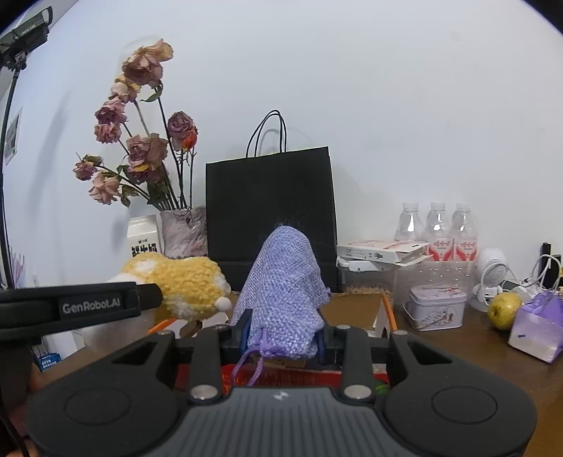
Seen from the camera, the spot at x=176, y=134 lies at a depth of 40 centimeters.
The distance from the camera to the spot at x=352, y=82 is 48 centimeters.
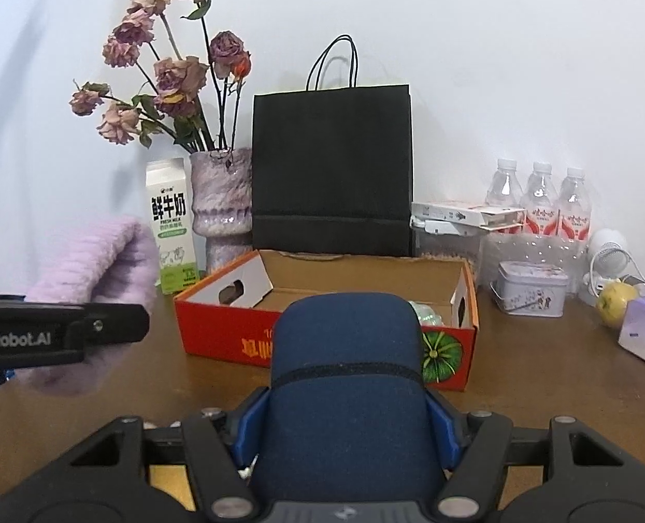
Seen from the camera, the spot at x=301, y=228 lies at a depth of 61 centimeters.
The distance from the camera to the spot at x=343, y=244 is 59 centimeters.
